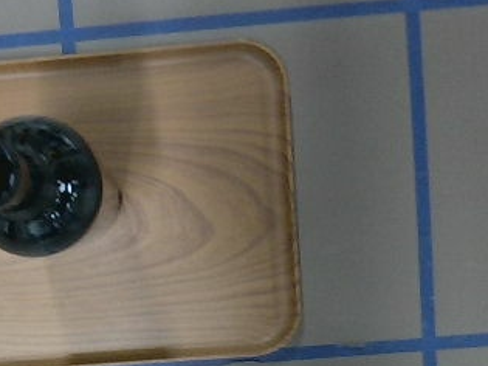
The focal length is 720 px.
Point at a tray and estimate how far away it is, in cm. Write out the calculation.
Pixel: (192, 273)
Opposite edges: (66, 57), (90, 363)
Span in pixels = √((90 - 66)² + (363 - 57)²) = 307 px
Physical span ≈ 22.0 cm
Depth = focal length · physical span / span in pixels = 720 · 22.0 / 307 = 51.6 cm
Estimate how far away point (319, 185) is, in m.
0.511
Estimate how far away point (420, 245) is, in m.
0.512
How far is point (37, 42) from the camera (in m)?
0.509
